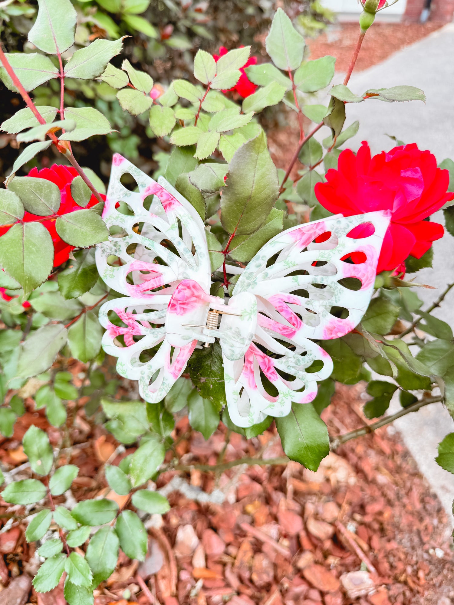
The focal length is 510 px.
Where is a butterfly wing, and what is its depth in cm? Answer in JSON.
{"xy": [150, 279], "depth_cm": 24.5}
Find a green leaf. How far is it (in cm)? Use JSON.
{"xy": [249, 188], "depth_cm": 21.6}
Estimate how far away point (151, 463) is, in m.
0.308
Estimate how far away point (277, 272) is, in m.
0.217
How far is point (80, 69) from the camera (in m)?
0.230
